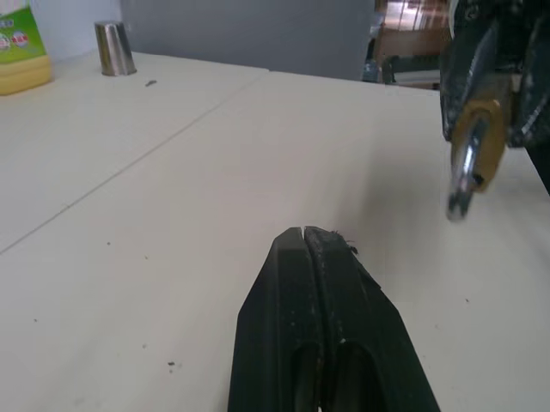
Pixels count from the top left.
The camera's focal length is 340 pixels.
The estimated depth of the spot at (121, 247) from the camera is 24.6cm.
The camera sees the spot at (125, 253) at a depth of 24.1cm.
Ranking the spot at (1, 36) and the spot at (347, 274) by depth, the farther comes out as the spot at (1, 36).
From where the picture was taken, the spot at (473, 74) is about 9.5cm away.
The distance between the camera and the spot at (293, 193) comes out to 30.7cm.
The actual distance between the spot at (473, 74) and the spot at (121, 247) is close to 23.6cm.
